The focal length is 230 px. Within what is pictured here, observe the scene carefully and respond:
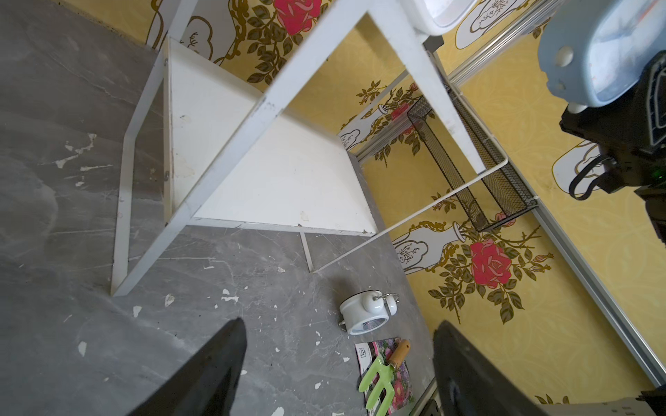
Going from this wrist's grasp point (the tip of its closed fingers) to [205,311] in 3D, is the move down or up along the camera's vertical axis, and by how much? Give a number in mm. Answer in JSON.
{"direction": "down", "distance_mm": 78}

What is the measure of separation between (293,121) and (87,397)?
34.2 cm

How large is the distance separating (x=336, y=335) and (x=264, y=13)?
0.612 metres

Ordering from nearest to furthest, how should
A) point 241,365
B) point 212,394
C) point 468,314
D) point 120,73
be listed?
1. point 212,394
2. point 241,365
3. point 120,73
4. point 468,314

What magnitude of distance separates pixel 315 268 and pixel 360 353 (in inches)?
6.78

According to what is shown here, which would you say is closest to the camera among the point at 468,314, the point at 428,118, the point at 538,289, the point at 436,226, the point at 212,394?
the point at 212,394

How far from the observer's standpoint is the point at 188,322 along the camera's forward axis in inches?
10.68

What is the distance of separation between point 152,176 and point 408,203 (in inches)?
29.87

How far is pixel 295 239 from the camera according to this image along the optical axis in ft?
1.531

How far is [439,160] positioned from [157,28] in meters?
0.811

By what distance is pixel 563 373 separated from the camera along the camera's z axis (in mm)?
565

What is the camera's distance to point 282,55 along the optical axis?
0.562 metres

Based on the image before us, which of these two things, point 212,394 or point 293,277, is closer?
point 212,394

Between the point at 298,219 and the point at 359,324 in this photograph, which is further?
the point at 359,324

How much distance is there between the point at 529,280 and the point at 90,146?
0.935 m

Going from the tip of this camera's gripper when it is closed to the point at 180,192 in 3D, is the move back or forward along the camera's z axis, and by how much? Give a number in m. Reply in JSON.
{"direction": "forward", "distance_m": 0.075}

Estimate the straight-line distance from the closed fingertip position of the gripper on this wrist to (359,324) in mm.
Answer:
347

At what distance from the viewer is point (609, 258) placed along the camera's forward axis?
1.798ft

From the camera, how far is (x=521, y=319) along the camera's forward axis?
627 millimetres

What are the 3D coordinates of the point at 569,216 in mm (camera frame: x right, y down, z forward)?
(605, 38, 600)

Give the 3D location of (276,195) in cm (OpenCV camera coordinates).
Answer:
(-6.1, -0.6, 24.3)

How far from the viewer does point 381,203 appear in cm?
93.5

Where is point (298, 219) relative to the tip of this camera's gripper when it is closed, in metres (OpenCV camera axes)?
(-0.040, -0.032, 0.155)

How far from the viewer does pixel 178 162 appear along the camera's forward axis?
18.0cm

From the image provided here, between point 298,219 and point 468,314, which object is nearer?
point 298,219

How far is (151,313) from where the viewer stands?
0.251 m

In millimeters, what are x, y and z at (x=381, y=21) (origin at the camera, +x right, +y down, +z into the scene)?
(19, -68, 94)
